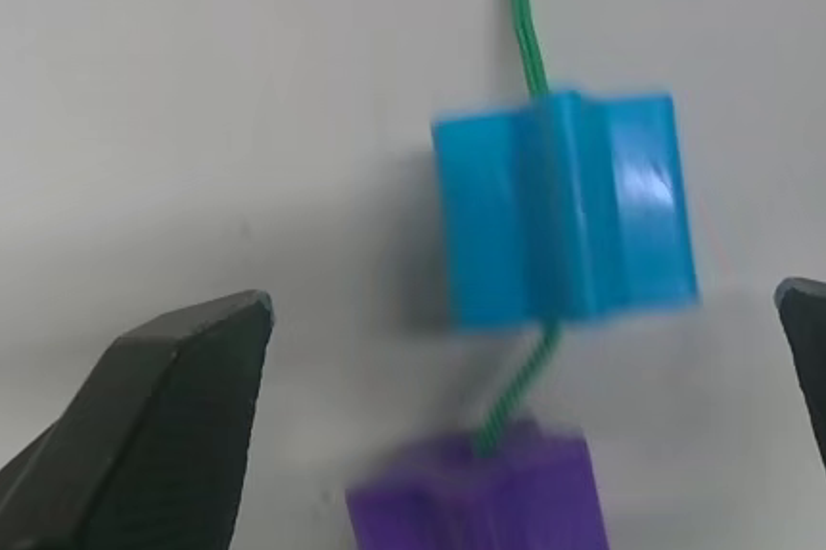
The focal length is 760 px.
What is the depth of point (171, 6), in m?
0.119
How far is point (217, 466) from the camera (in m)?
0.079
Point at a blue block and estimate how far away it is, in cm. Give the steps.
Pixel: (562, 186)
Edge pixels: (445, 220), (683, 194)
Apparent size = √((683 - 445)² + (220 - 194)²) = 239 px
Real size ≈ 3.0 cm
Depth = focal length · real size / apparent size = 760 · 3.0 / 239 = 9.5 cm
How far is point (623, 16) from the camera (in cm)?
11.8
